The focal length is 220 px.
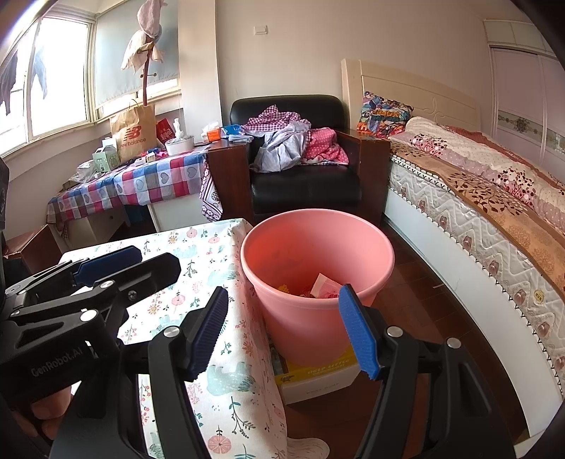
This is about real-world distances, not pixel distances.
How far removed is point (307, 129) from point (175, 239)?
102.5 centimetres

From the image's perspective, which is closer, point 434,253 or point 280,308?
point 280,308

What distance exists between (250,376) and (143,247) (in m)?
0.350

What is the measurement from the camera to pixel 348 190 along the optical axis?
3.422ft

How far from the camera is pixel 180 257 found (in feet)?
1.194

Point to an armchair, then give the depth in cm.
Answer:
(304, 170), 108.6 cm

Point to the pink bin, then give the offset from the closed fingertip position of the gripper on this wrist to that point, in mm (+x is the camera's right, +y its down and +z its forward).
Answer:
(318, 282), offset (65, 60, 280)

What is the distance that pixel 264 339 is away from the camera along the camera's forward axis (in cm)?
31.9

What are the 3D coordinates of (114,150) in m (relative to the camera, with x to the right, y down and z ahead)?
(-1.127, -0.548, 1.046)

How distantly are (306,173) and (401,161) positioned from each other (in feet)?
1.619

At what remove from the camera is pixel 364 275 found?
355mm

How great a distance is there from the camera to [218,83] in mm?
1202

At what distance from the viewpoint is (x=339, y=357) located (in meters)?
0.369

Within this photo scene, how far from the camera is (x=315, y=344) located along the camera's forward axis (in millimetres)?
293

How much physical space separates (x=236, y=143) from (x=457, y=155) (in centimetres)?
108.7

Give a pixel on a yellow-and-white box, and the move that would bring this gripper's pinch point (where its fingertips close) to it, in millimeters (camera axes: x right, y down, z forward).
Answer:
(318,374), offset (72, 263, 256)

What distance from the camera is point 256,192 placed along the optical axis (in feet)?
3.256

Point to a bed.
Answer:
(476, 198)

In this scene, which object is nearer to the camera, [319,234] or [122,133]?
[319,234]

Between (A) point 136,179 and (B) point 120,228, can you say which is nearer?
(A) point 136,179

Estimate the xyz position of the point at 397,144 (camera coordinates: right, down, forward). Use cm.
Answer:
(66.9, -52.3, 108.6)
